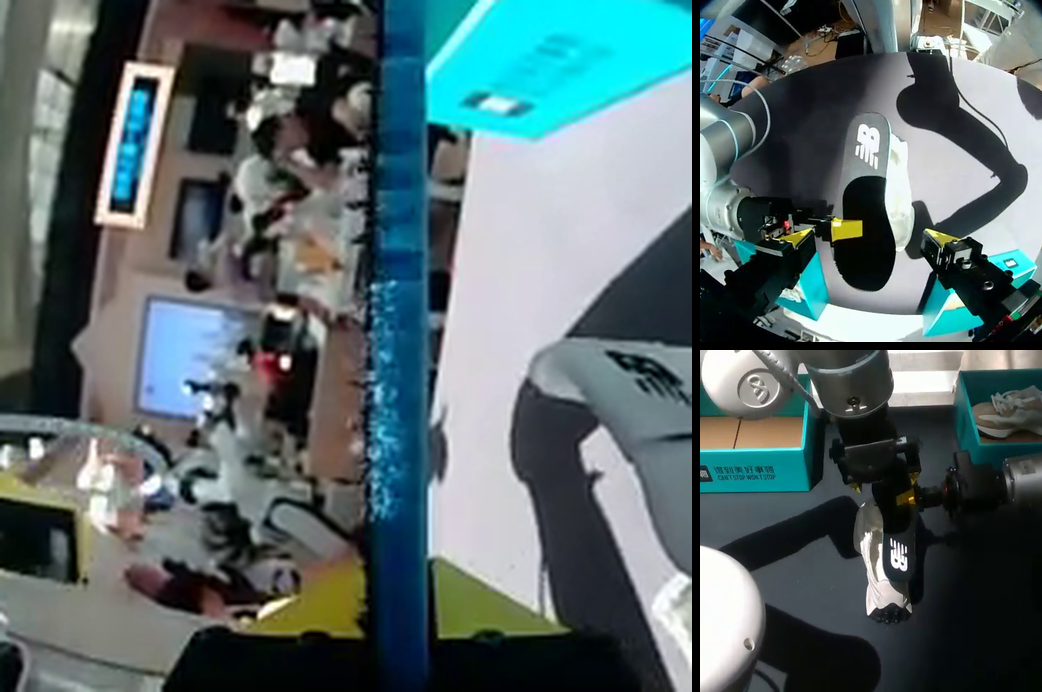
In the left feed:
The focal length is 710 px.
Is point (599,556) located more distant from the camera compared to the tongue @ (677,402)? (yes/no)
yes
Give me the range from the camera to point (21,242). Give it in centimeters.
639.1 cm
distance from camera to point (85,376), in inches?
260.9 in
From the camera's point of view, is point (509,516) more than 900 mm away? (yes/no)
no
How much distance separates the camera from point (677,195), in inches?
15.6 in
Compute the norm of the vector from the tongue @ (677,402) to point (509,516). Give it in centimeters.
51.2 cm
